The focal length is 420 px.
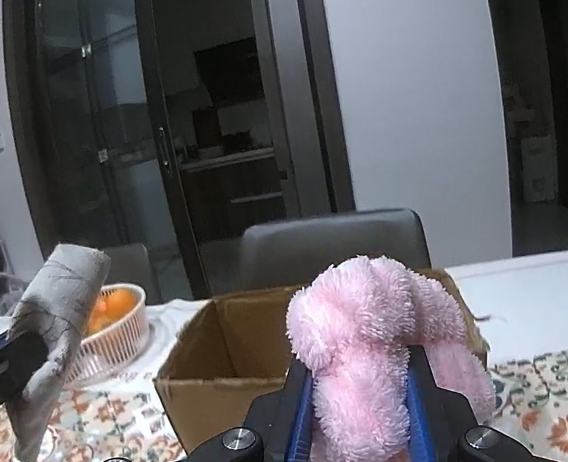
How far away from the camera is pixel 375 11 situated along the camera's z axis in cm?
132.0

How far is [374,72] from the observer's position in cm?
138.6

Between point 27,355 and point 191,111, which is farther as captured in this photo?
point 191,111

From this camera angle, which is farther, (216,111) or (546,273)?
(216,111)

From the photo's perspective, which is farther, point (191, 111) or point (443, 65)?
point (191, 111)

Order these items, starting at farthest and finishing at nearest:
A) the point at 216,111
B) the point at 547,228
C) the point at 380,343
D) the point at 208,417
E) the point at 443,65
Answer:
the point at 216,111, the point at 547,228, the point at 443,65, the point at 208,417, the point at 380,343

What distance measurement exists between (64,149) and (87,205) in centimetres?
30.0

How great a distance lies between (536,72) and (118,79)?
10.601 feet

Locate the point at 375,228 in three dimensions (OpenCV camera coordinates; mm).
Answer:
(168, -4, 766)

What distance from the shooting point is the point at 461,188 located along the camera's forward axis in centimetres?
143.5

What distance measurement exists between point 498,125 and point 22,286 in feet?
7.378

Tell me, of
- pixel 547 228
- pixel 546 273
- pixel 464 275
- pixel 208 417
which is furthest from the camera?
pixel 547 228

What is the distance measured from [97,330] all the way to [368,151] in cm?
112.8

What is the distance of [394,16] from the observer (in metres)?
1.310

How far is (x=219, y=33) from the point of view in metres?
3.426

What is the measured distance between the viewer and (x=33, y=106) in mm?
1797

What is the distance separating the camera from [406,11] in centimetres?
129.7

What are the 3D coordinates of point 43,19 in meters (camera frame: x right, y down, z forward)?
(-1.254, -1.047, 1.673)

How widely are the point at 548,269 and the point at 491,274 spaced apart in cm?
10.4

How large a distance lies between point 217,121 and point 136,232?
2.139 metres

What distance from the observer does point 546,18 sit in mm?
2672

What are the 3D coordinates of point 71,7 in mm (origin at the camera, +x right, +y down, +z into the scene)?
(-1067, -1061, 1636)

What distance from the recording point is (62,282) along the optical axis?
0.159 metres
